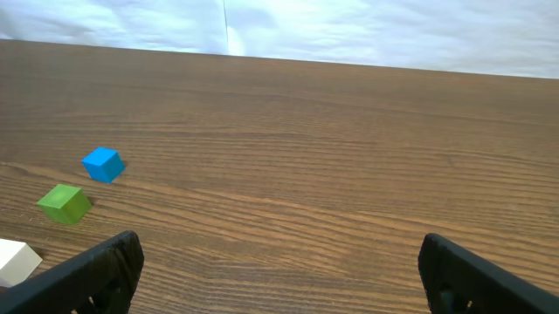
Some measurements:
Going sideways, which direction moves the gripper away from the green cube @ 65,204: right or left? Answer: Right.
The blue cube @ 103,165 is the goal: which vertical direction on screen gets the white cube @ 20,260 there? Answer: Up.
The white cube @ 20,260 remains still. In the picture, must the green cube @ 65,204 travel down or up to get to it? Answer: Down.
